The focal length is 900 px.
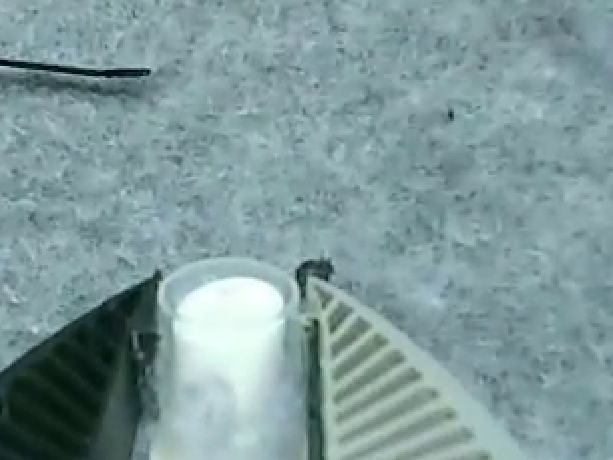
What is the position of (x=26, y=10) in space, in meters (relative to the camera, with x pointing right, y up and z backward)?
(-0.046, 0.036, -0.143)

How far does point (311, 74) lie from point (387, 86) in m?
0.012

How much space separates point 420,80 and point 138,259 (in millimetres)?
54

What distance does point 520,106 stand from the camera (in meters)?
0.141

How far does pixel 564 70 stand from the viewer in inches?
5.50

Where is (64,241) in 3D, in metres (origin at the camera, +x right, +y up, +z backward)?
(-0.041, -0.002, -0.149)

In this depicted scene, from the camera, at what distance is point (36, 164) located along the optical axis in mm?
147

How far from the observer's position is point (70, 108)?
14.5 centimetres

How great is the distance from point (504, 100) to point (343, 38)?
2.6cm

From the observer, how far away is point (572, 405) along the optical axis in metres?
0.148

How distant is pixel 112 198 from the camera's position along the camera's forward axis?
14.7 centimetres

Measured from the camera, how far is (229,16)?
14.1 centimetres

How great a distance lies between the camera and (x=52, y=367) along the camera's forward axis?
10.9 cm

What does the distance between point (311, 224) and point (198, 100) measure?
2.7 cm

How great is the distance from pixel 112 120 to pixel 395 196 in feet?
0.156

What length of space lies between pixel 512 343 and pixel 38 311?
78 mm

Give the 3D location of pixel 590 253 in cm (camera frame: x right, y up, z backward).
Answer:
(4.3, -0.3, -14.4)

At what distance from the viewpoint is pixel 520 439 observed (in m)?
0.149
